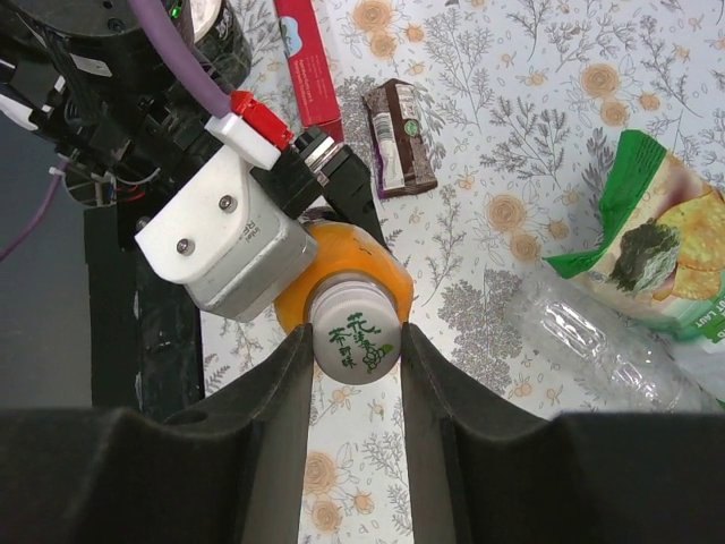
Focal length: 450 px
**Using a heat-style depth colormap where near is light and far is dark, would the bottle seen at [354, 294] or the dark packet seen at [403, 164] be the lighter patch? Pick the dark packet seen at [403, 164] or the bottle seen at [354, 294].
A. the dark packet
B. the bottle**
B

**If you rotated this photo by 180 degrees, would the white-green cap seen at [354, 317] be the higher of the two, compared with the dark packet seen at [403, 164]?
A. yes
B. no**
A

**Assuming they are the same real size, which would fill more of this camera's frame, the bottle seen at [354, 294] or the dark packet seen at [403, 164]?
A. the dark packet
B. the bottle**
B

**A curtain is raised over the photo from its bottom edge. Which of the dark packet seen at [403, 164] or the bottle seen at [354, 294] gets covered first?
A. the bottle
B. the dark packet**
A

